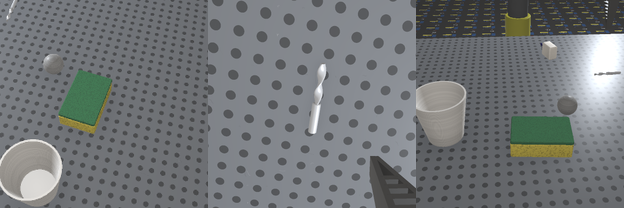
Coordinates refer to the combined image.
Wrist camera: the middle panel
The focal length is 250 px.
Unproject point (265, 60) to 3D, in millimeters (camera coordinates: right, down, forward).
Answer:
(-40, -37, 224)

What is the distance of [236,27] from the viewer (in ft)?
0.71

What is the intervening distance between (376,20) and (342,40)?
0.105 feet

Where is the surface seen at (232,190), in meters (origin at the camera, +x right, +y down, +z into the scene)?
(-0.082, 0.091, 0.275)

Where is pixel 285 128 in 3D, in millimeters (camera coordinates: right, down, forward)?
(-25, 24, 246)

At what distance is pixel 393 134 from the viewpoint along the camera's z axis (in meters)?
0.24

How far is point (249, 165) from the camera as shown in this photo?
0.26 meters

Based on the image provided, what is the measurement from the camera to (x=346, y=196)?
0.883 feet

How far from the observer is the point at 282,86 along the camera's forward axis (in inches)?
9.11

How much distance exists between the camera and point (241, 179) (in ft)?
0.88

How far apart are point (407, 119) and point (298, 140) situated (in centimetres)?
10.6

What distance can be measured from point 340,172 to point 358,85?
94 millimetres

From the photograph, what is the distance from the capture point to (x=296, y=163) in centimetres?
25.9

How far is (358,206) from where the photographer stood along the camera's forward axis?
273 mm

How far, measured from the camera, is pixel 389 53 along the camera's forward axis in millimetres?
214
